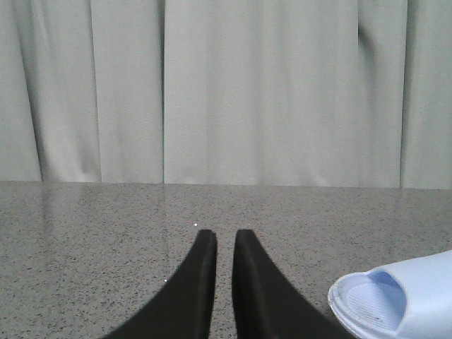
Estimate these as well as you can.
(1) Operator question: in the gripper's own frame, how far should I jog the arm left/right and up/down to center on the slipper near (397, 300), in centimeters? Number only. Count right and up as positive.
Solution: 13, -13
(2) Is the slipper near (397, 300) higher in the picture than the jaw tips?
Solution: no
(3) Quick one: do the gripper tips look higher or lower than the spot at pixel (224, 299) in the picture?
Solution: higher
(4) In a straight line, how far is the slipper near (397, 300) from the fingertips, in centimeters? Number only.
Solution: 21
